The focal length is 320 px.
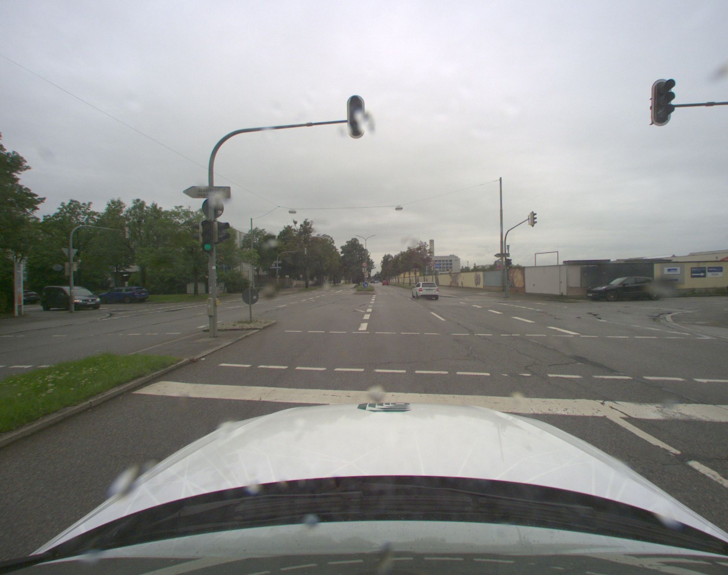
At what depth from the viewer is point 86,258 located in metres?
36.3

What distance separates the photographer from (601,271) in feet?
77.8

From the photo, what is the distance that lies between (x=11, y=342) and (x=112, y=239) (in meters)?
28.2

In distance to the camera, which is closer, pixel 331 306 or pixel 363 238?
pixel 331 306

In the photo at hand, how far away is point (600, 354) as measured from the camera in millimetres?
6281

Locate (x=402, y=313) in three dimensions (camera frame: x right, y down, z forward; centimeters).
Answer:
(175, 115, 1440)

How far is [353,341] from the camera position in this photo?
813 centimetres

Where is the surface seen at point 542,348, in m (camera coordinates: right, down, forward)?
(4.00, 1.34, 6.99)

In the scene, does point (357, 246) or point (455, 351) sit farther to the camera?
point (357, 246)

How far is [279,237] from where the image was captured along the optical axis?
7684cm

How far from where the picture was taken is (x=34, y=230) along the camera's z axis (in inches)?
673

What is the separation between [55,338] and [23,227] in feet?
30.2

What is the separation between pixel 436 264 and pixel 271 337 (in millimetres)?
32543

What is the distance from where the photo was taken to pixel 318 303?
71.5 feet

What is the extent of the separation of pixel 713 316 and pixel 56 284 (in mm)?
72099

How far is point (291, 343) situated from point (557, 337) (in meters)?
6.86

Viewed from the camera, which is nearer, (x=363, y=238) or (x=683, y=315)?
(x=683, y=315)

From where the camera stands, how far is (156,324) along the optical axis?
14145mm

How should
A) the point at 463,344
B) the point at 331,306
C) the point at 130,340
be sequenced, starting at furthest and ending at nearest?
the point at 331,306 → the point at 130,340 → the point at 463,344

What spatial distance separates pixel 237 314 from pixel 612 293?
77.8 ft

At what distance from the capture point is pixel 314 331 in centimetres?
990

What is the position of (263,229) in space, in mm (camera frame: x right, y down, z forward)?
(-18356, -10566, 59565)

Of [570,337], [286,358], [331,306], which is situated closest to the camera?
[286,358]
